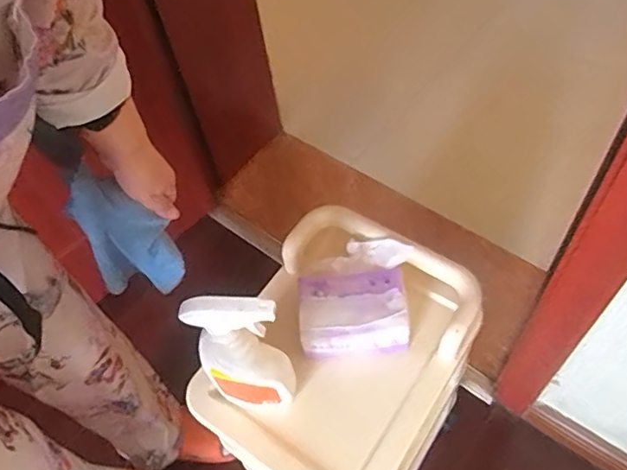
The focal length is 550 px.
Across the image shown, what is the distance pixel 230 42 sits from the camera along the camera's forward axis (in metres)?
1.174

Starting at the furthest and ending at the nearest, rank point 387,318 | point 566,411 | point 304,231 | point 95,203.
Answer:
point 566,411
point 304,231
point 387,318
point 95,203

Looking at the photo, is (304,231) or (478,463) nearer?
(304,231)

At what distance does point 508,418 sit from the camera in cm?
103.2

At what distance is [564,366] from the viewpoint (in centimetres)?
84.0

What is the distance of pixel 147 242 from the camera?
63.8cm

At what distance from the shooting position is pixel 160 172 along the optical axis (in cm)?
59.9

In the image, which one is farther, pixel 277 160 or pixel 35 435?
pixel 277 160

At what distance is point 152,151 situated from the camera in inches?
23.35

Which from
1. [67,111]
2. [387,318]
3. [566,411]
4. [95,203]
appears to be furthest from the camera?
[566,411]

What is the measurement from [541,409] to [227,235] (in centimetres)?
77.0

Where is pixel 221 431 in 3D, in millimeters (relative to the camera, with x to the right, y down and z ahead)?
(-113, 241, 681)

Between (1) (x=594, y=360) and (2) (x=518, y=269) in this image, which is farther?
(2) (x=518, y=269)

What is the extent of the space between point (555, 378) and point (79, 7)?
32.58 inches

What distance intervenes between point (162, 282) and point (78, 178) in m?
0.204

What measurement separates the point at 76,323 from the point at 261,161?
828 millimetres

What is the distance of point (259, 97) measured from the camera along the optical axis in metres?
1.364

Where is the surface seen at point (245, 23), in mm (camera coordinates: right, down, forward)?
(-146, -451, 1180)

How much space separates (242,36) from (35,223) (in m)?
0.725

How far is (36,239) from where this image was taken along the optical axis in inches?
24.91

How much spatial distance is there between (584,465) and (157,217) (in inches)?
33.69

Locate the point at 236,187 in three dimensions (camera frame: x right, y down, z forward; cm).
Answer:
(-19.3, -11.8, 139.0)

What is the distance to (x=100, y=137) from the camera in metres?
0.539
